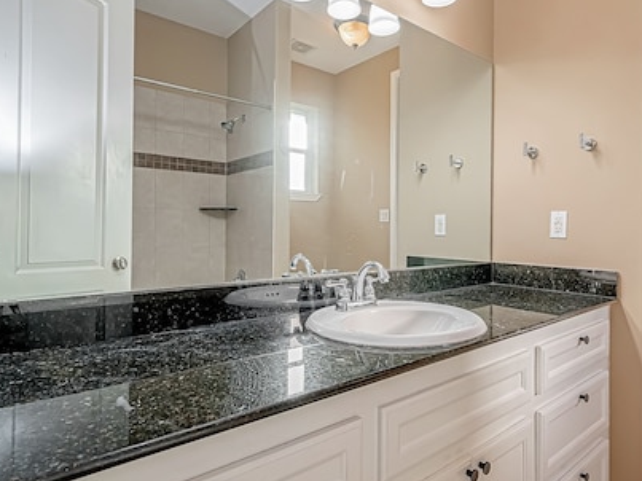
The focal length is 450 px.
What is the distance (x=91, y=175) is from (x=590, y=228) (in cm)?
172

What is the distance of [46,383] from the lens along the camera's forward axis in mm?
864

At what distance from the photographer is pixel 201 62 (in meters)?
1.30

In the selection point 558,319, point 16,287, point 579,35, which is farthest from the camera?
point 579,35

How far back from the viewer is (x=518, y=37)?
192 cm

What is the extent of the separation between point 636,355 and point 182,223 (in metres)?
1.67

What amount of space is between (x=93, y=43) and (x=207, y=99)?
0.96 ft

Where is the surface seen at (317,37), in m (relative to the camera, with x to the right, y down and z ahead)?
(0.00, -0.72, 1.57)

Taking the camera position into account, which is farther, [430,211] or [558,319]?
[430,211]

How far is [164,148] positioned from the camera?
1.24m

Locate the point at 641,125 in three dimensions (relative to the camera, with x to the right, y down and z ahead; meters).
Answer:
(1.20, -0.43, 1.52)

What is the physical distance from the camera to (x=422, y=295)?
1.78 meters

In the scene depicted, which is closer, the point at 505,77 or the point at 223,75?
the point at 223,75

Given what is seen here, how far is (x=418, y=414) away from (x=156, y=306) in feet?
2.32

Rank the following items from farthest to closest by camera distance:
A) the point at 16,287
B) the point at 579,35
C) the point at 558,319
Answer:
the point at 579,35 > the point at 558,319 > the point at 16,287

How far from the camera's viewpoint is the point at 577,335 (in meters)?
1.43

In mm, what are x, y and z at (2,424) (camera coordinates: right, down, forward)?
(-435, 253, 686)

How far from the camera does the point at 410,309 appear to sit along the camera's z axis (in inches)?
57.3

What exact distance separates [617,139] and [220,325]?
1576mm

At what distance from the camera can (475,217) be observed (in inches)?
80.8

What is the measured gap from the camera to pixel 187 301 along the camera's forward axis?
1262 mm

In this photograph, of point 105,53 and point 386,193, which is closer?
point 105,53

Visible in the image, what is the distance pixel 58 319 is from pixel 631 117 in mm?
1924
